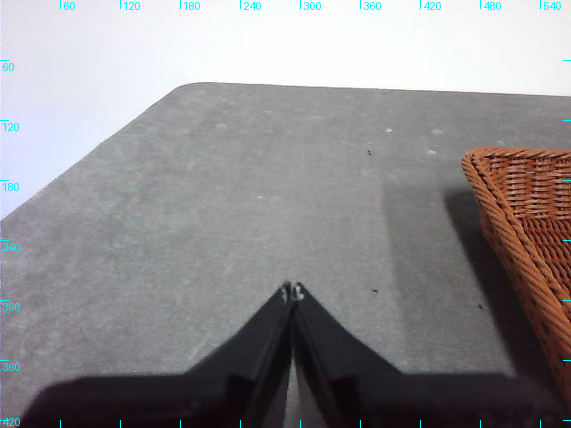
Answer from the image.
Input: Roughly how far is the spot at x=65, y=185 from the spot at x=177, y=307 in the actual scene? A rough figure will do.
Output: around 23 centimetres
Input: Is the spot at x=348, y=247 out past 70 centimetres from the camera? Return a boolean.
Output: false
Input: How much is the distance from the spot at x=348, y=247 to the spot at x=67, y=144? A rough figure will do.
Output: around 68 centimetres
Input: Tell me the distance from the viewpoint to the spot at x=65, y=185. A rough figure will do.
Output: around 42 centimetres
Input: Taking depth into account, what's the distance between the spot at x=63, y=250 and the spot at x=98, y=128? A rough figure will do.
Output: around 52 centimetres
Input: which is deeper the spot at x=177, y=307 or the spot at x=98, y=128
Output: the spot at x=98, y=128
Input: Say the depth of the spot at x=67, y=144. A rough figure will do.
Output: around 79 centimetres
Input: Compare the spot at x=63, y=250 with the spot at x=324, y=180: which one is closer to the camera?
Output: the spot at x=63, y=250
